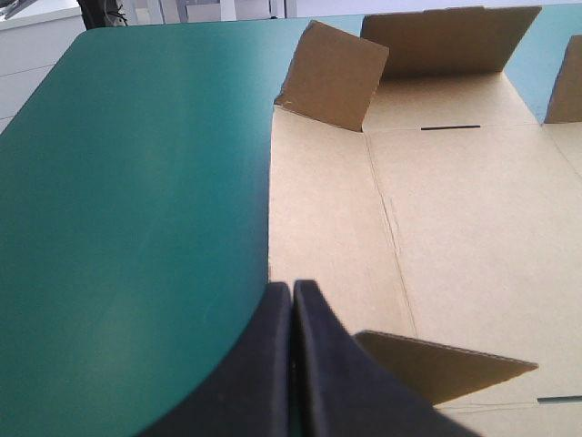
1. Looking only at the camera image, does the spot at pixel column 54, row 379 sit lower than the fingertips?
Yes.
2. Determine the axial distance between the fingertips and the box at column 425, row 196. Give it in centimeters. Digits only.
26.0
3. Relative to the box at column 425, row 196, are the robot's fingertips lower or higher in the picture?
Lower.
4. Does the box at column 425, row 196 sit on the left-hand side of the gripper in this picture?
No.
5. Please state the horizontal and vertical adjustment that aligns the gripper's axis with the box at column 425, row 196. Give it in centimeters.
11.9 to the right; 6.5 down
